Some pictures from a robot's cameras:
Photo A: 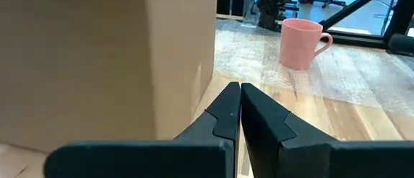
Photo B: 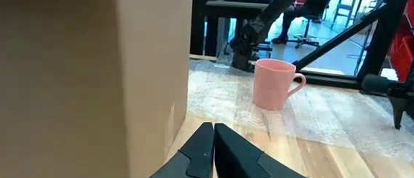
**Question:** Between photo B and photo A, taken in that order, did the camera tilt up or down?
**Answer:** down

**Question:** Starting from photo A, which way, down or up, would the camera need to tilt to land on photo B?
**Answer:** up

